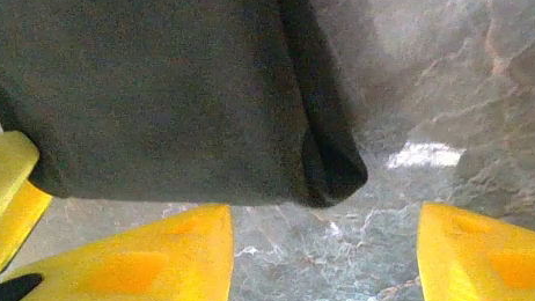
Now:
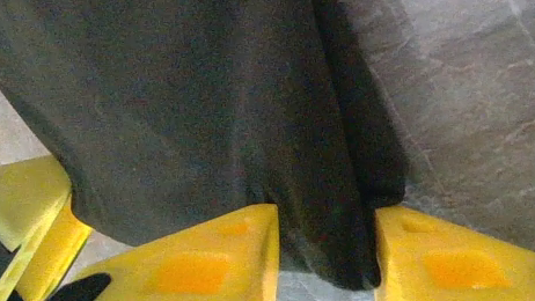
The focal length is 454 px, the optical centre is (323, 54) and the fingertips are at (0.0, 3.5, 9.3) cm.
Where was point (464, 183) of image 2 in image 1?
[392, 116]
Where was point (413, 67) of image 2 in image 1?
[352, 18]
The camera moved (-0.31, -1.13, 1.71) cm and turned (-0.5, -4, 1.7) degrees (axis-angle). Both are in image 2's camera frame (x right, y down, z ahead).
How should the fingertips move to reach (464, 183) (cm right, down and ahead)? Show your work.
In image 1: (392, 116)
Lens distortion: small
Without the rotation = (392, 116) rotated by (0.5, 4, -1.7) degrees = (427, 110)
Shift in y = 110 - 183 = -73 px
Pixels from centre = 110 - 54 = 56 px
Depth = (focal length * move down - pixels from centre * move ahead) / shift = (454 * (-1.13) - 56 * 1.71) / (-73) = (-513.02 - 95.76) / (-73) = -608.78 / (-73) = 8.3 cm
Right of the camera = (x - centre x) * depth / focal length = (464 - 323) * 8.3 / 454 = 2.6 cm
Down from the camera = (y - centre y) * depth / focal length = (183 - 54) * 8.3 / 454 = 2.4 cm
Offset = (right, down, depth) - fingertips = (2.6, 2.4, 8.3) - (0.0, 3.5, 9.3) = (2.6, -1.1, -1.0) cm
Is that point where the fingertips would close? maybe
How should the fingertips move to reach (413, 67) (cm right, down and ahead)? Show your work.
In image 1: (352, 18)
Lens distortion: small
Without the rotation = (352, 18) rotated by (0.5, 4, -1.7) degrees = (383, 12)
Shift in y = 12 - 67 = -55 px
Pixels from centre = 12 - 54 = -42 px
Depth = (focal length * move down - pixels from centre * move ahead) / shift = (454 * (-1.13) - (-42) * 1.71) / (-55) = (-513.02 - (-71.82)) / (-55) = -441.2 / (-55) = 8.0 cm
Right of the camera = (x - centre x) * depth / focal length = (413 - 323) * 8.0 / 454 = 1.6 cm
Down from the camera = (y - centre y) * depth / focal length = (67 - 54) * 8.0 / 454 = 0.2 cm
Offset = (right, down, depth) - fingertips = (1.6, 0.2, 8.0) - (0.0, 3.5, 9.3) = (1.6, -3.3, -1.3) cm
Is that point where the fingertips would close? no
